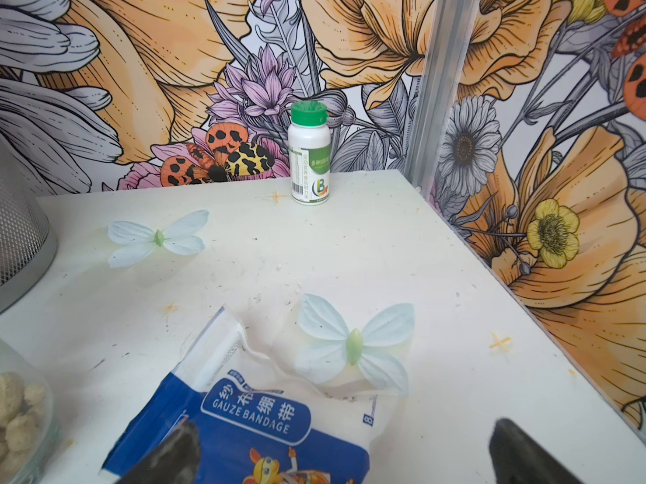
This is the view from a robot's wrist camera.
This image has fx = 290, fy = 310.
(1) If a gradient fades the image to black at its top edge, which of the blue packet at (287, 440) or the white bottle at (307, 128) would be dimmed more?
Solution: the white bottle
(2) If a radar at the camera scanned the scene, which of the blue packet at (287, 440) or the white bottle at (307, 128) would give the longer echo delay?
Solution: the white bottle
